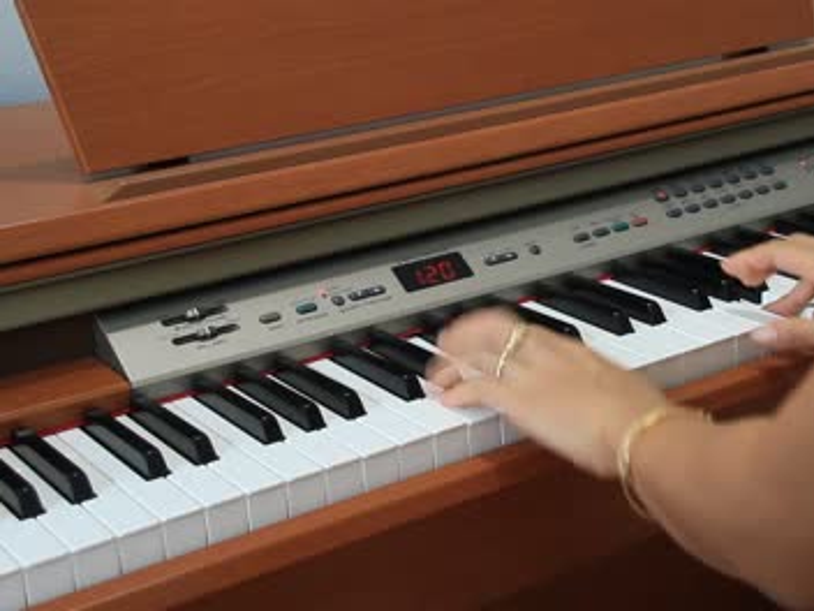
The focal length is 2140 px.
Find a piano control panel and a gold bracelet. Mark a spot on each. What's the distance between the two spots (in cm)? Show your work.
Piano control panel: pixel (472, 262), depth ~ 145.6 cm
Gold bracelet: pixel (627, 454), depth ~ 110.5 cm
Difference across the image ~ 14.0 cm
Depth difference = 145.6 - 110.5 = 35.1 cm
Total distance = sqrt(difference across the image**2 + depth difference**2) = sqrt(14.0**2 + 35.1**2) = 37.8 cm
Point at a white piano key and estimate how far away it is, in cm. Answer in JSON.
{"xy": [417, 415], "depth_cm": 126.8}
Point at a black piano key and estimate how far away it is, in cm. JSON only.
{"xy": [618, 299], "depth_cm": 143.3}
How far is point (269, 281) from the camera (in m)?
1.393
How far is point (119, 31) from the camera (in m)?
1.330
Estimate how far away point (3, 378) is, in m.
1.320
